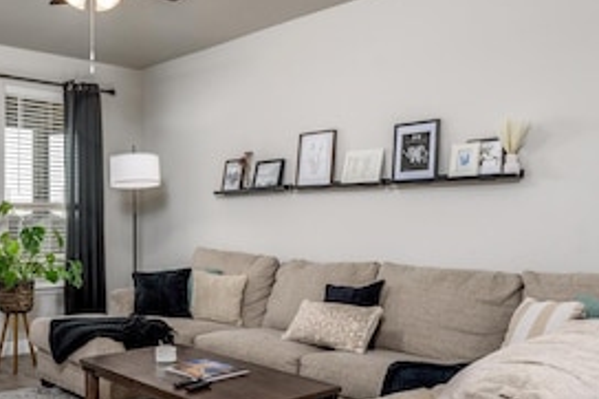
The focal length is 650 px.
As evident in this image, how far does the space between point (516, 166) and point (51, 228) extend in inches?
150

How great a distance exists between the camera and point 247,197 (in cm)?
519

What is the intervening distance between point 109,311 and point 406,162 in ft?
8.47

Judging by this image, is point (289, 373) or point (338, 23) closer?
point (289, 373)

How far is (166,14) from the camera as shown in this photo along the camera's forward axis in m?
4.60

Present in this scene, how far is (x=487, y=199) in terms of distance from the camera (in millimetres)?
3909

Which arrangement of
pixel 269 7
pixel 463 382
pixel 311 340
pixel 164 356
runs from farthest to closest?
pixel 269 7 > pixel 311 340 > pixel 164 356 > pixel 463 382

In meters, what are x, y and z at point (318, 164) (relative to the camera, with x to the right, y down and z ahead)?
(0.11, -0.25, 4.67)

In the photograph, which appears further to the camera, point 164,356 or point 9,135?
point 9,135

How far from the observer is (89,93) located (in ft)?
18.4

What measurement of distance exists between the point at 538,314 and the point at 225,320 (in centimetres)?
210

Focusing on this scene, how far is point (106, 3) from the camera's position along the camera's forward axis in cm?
306

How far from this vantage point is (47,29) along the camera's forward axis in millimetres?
4791

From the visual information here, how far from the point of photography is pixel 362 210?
176 inches

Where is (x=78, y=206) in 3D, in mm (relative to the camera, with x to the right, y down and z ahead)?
(-1954, 58, 5483)

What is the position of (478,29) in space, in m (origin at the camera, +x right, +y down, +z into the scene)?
(0.99, -0.97, 3.97)

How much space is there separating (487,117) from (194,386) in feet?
7.51

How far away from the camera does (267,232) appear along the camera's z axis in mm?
5044

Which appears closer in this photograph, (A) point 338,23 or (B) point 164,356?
(B) point 164,356

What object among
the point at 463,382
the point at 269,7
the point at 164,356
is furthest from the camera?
the point at 269,7

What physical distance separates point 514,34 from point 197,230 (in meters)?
2.96

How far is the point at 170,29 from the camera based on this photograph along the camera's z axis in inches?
196

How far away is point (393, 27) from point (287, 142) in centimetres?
112
